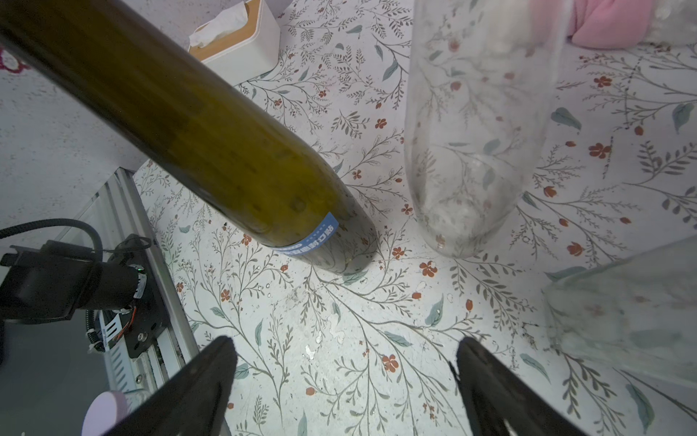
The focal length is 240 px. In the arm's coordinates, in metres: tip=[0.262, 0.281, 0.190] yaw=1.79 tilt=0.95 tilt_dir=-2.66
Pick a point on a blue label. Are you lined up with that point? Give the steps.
Blue label: at (313, 235)
Going straight down, the gripper lands at: (407, 343)
Error right in the image ≈ -0.039 m
Error up in the image ≈ 0.064 m
Image right, in the arm's axes = (cos(yaw), sin(yaw)) = (cos(1.79), sin(1.79)) = (-0.217, 0.976)
Image up, in the arm's axes = (-sin(yaw), cos(yaw)) = (-0.976, -0.217)
Move = error right · image right + error up · image up = -0.039 · (-0.217, 0.976) + 0.064 · (-0.976, -0.217) = (-0.054, -0.052) m
Target = tip + move = (0.262, 0.281) + (-0.054, -0.052) = (0.208, 0.229) m
Length of the move = √((-0.054)² + (-0.052)²) = 0.075 m
Lined up (within 0.02 m)? 0.075 ≥ 0.02, so no
